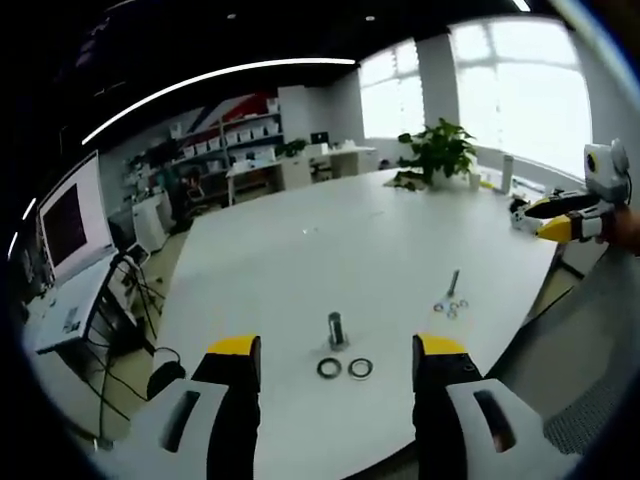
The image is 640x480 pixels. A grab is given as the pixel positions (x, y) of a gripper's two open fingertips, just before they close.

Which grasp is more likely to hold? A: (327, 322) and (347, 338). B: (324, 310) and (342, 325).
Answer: A

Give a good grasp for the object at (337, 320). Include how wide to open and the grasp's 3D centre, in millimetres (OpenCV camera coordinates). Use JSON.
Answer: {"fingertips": [[326, 328], [347, 331]], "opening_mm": 31, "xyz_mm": [4, 122, 286]}

